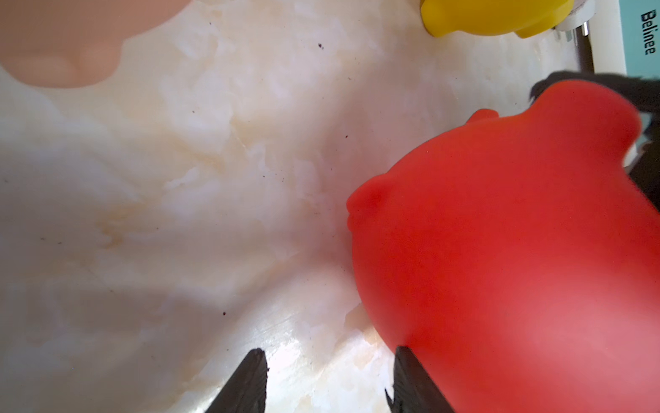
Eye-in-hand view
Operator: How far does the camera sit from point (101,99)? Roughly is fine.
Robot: Point (101,99) sits about 0.09 metres away.
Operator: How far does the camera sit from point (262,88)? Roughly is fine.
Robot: Point (262,88) sits about 0.12 metres away.
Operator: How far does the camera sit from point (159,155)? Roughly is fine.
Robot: Point (159,155) sits about 0.10 metres away.
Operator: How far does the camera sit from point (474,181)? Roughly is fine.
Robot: Point (474,181) sits about 0.09 metres away.
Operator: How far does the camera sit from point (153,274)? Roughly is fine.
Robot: Point (153,274) sits about 0.10 metres away.
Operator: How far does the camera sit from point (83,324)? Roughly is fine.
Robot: Point (83,324) sits about 0.09 metres away.
